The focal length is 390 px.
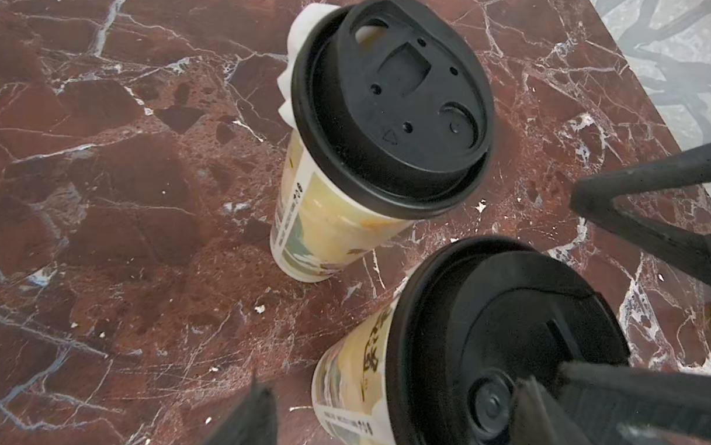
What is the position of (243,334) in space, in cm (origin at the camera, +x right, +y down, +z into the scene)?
(-7.1, 6.7, 27.4)

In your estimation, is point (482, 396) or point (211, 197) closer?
point (482, 396)

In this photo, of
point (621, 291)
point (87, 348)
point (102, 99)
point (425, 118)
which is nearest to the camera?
point (425, 118)

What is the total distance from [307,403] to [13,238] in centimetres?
19.8

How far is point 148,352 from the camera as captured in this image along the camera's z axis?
0.256m

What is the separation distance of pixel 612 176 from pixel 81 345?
0.288 meters

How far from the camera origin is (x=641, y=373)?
0.090 m

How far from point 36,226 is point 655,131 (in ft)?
2.287

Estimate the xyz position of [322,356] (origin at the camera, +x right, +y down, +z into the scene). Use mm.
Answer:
(-20, 81, 272)

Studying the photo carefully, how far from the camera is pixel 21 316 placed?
0.798 ft

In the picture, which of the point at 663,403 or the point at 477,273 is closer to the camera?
the point at 663,403

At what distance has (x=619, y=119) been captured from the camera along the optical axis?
505 millimetres

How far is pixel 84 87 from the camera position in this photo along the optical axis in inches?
11.54

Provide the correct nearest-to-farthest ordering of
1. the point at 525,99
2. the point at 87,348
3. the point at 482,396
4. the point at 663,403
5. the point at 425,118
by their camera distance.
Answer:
the point at 663,403
the point at 482,396
the point at 425,118
the point at 87,348
the point at 525,99

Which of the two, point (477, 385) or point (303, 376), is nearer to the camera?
point (477, 385)

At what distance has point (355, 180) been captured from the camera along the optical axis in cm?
13.8

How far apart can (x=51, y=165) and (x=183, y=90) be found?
0.320 ft

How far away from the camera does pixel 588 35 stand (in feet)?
1.827

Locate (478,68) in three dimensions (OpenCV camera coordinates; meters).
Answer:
(0.053, -0.061, 0.158)

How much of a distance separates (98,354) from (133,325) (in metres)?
0.021

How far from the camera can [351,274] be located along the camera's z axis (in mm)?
311

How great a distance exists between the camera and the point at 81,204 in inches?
10.60
